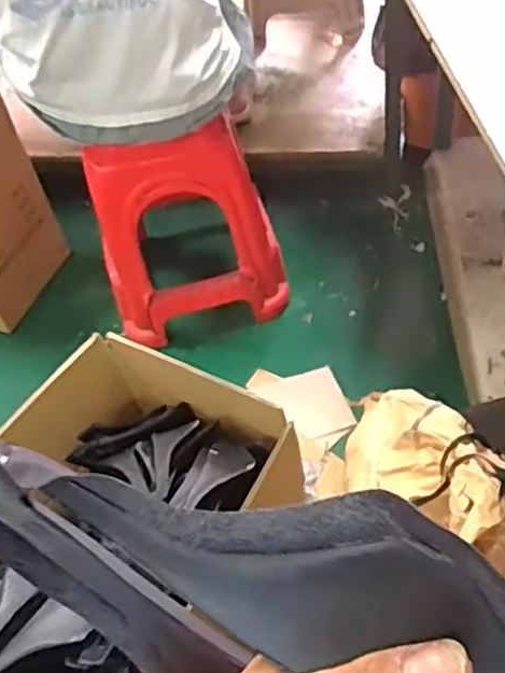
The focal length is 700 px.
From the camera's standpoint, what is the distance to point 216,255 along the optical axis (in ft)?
6.640

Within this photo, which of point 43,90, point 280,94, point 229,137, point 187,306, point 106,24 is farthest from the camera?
point 280,94

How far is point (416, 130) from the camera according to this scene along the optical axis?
6.460ft

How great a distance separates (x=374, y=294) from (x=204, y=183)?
55.5 centimetres

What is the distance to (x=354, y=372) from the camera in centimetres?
168.3

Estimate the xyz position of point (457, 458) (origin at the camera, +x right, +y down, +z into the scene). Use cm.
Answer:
(30.9, 18.3, 101.8)

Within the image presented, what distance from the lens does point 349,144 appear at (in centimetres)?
197.7

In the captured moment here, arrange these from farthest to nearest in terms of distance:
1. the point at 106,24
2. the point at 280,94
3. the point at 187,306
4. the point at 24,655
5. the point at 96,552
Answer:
the point at 280,94 > the point at 187,306 > the point at 106,24 > the point at 24,655 > the point at 96,552

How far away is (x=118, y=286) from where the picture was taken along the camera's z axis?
1704 mm

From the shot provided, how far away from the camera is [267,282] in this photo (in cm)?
173.6

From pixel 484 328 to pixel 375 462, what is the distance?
0.405 m

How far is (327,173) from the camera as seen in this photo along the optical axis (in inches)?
79.17

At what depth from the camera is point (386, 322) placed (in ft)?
5.729

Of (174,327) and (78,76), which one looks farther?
(174,327)

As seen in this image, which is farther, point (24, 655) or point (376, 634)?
point (24, 655)

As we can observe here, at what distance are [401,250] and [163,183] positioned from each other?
75.7cm

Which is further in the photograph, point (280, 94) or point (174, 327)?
point (280, 94)

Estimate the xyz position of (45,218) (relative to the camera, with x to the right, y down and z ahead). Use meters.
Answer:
(-0.551, -0.312, 2.009)

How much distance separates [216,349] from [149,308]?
0.211 m

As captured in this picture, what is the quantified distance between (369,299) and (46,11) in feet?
3.147

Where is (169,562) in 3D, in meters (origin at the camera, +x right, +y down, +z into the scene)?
(-0.027, 0.074, 0.226)

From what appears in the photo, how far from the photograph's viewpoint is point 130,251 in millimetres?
1611

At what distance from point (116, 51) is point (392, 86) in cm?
82.7
